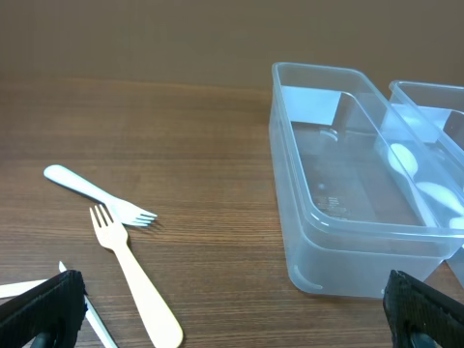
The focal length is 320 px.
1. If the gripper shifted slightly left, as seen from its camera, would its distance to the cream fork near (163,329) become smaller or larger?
smaller
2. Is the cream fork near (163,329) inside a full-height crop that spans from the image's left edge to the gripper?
yes
